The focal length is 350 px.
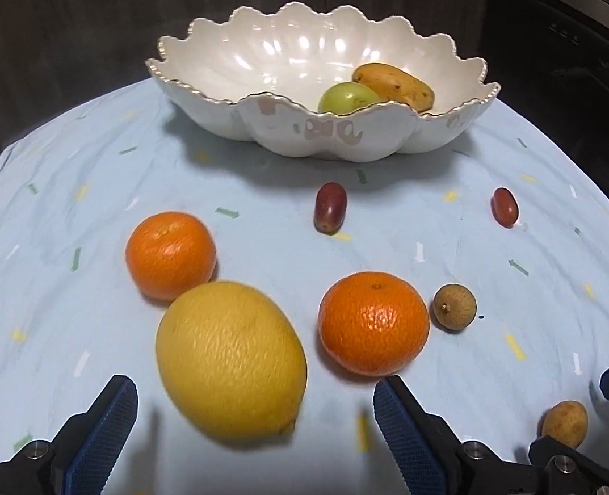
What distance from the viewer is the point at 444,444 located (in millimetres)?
73

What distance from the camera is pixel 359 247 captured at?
197mm

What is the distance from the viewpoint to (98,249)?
0.184m

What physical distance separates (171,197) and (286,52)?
9.23 inches

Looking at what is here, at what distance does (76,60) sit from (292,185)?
42.3 cm

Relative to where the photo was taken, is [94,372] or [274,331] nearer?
[274,331]

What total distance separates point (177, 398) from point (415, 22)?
774mm

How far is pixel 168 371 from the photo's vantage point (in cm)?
10.4

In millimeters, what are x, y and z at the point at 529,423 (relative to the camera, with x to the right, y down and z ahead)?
(116, 81, 130)

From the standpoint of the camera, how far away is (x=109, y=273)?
17.4 cm

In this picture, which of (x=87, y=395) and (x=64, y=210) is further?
(x=64, y=210)

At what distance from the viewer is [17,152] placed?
25.8cm

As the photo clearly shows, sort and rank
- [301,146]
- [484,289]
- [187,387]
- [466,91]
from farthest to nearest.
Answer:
[466,91]
[301,146]
[484,289]
[187,387]

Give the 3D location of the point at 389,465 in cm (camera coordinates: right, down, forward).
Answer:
(3.8, 8.8, 12.1)

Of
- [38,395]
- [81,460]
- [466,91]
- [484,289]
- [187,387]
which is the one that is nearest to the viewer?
[81,460]

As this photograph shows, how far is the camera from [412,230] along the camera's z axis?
0.207 m

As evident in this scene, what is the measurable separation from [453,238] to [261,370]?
153 millimetres

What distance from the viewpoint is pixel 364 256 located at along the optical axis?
7.59 inches

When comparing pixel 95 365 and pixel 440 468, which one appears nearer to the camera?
pixel 440 468

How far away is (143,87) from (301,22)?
0.632 ft

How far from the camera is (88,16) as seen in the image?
1.119 ft

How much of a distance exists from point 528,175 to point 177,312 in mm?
291

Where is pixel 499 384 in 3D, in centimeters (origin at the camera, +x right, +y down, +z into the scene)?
(9.9, 6.3, 14.4)
